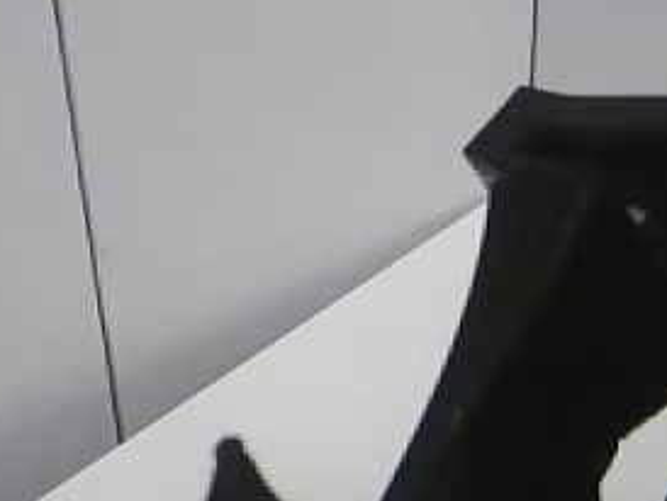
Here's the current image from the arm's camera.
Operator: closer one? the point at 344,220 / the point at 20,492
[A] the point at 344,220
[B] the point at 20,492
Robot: [B]
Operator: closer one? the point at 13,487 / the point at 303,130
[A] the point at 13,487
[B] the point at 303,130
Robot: [A]
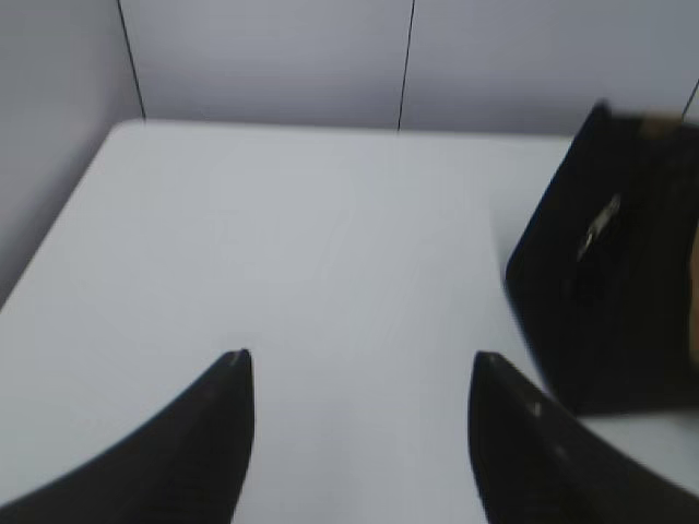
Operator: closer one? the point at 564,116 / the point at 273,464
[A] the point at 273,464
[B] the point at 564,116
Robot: [A]
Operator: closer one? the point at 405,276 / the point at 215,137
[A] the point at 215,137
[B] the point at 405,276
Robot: [B]
